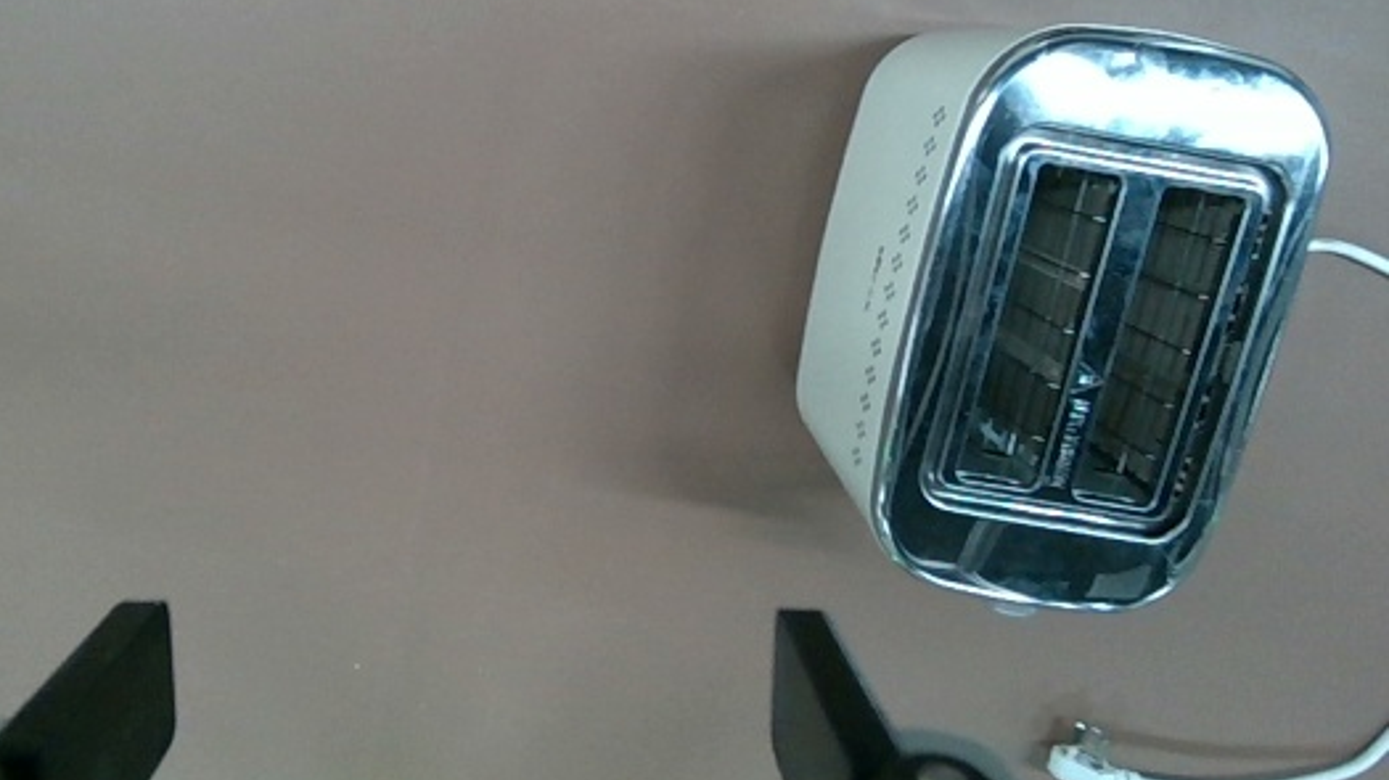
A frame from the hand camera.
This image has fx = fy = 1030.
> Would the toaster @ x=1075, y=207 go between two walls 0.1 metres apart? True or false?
false
